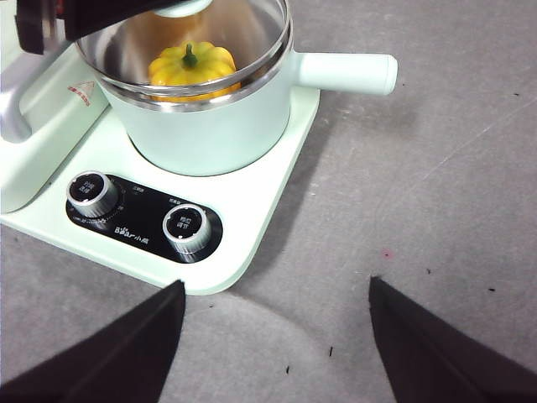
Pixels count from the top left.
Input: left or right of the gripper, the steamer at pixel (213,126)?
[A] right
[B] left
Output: [B] left
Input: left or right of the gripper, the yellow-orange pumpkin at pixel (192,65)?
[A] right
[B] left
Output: [B] left
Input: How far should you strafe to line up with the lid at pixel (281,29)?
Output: 0.4 cm right.
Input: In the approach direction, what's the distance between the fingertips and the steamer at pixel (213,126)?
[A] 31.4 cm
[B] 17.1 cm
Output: [B] 17.1 cm
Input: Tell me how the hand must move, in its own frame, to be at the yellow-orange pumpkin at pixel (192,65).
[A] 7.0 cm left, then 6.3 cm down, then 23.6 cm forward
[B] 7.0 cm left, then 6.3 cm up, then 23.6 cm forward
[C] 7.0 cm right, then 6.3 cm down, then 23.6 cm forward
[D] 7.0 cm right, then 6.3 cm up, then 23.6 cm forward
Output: [B] 7.0 cm left, then 6.3 cm up, then 23.6 cm forward
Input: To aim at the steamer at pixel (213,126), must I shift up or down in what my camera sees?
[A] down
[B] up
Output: [B] up
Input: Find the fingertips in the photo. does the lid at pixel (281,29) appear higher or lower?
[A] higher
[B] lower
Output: [A] higher
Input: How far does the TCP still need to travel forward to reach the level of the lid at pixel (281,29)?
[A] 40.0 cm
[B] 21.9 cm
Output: [B] 21.9 cm
